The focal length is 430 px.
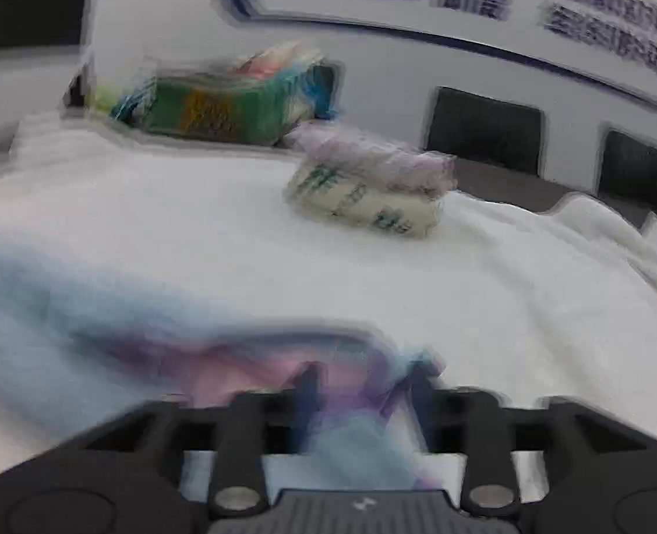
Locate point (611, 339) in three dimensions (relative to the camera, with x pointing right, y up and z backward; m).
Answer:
(0.236, -0.062, -0.305)

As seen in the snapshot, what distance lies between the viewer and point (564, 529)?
1.66 inches

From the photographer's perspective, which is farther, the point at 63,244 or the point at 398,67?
the point at 398,67

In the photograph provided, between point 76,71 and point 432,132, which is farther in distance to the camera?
point 76,71

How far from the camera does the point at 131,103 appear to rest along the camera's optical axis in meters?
0.885

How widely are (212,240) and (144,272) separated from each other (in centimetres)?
8.6

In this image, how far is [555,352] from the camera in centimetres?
29.0

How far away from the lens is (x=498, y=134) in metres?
1.563

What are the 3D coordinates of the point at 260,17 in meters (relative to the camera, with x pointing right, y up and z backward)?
(-0.475, 1.610, -2.468)

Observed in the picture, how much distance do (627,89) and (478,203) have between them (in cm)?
244.0

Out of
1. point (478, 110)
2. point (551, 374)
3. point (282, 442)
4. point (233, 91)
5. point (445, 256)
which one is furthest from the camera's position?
point (478, 110)

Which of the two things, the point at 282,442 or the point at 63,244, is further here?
the point at 63,244

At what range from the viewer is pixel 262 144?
808 millimetres

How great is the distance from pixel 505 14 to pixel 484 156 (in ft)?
4.250

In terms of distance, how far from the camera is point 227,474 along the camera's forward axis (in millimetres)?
64

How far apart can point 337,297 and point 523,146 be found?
1.498 metres

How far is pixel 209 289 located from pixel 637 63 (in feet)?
9.607

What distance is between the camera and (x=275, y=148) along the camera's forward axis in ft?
2.734

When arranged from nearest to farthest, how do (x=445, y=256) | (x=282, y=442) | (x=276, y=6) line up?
(x=282, y=442)
(x=445, y=256)
(x=276, y=6)

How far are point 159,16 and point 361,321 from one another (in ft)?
10.431

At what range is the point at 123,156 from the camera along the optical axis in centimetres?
62.4

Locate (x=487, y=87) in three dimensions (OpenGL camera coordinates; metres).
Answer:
(0.941, 1.090, -2.339)

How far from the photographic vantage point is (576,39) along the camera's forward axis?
2.067 metres
